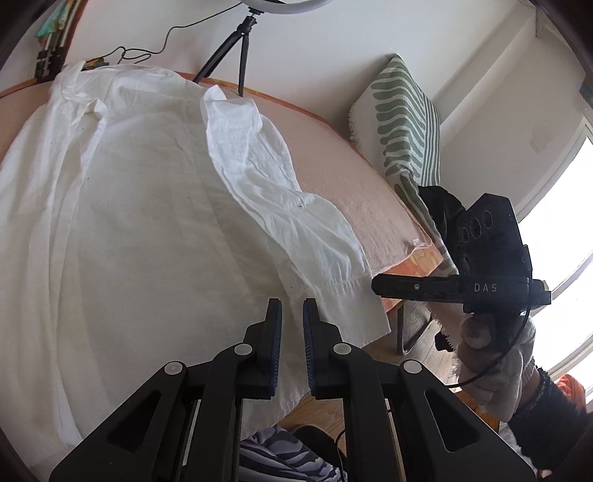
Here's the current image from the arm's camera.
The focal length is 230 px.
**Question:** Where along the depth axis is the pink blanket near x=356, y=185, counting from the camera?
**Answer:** Its depth is about 42.8 cm.

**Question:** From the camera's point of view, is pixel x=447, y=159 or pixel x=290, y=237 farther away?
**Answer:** Pixel x=447, y=159, by depth.

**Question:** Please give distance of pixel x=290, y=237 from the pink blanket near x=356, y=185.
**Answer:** Estimated: 30.4 cm.

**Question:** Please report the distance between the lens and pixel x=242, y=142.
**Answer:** 26.9 cm from the camera.

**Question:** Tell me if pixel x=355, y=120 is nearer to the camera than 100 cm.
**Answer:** Yes.

